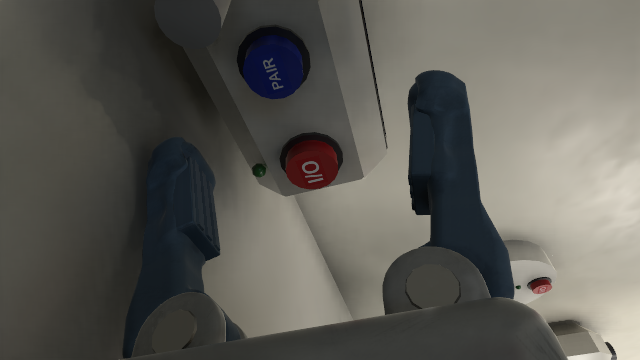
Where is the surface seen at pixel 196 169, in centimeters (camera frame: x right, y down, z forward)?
(-3.9, -0.3, 11.4)

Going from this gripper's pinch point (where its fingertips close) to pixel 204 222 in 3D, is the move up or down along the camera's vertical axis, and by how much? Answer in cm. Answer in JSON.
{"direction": "down", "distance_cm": 2.8}

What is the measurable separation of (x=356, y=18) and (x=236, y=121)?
2.18 inches

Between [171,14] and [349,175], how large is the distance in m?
0.104

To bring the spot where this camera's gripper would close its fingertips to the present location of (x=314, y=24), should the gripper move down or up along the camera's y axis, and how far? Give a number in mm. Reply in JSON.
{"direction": "up", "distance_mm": 30}

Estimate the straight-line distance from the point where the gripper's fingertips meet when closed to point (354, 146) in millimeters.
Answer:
27

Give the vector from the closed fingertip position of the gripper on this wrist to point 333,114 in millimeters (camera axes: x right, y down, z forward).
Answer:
(10, -7, 8)

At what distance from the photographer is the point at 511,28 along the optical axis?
0.224 meters

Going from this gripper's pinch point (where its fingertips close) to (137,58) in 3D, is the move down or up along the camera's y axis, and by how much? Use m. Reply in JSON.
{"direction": "up", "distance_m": 0.026}

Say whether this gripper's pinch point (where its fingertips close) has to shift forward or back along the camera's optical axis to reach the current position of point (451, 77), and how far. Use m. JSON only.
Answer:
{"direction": "back", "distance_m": 0.020}

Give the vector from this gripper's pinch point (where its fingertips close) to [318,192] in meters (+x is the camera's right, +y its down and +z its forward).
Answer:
(0.004, 0.027, 0.195)

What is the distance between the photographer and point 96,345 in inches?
3.30

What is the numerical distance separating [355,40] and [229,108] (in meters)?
0.050

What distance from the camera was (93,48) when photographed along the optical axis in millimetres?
106

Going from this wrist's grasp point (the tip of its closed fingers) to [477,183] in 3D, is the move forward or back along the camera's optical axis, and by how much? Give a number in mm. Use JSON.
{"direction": "back", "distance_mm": 42}

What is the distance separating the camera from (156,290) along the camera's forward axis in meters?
0.082

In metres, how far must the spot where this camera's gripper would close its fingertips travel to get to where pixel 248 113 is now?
0.022

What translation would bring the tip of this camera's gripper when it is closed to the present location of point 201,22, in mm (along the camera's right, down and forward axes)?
(-13, -9, -65)

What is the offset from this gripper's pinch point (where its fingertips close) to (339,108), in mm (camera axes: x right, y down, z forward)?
(12, -9, 7)

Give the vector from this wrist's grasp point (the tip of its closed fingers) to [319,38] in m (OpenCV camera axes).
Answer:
(0.005, -0.027, -0.011)
